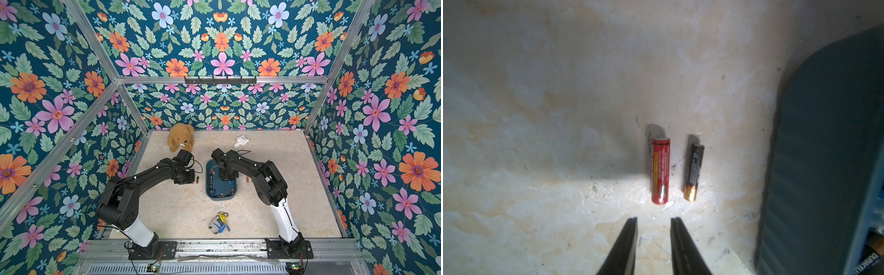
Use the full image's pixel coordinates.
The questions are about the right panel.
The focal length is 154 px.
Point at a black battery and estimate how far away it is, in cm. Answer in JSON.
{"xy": [693, 173], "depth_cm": 11.7}
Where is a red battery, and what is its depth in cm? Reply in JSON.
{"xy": [660, 171], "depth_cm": 11.1}
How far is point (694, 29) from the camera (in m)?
0.105
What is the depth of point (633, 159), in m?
0.120
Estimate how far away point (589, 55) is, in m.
0.102
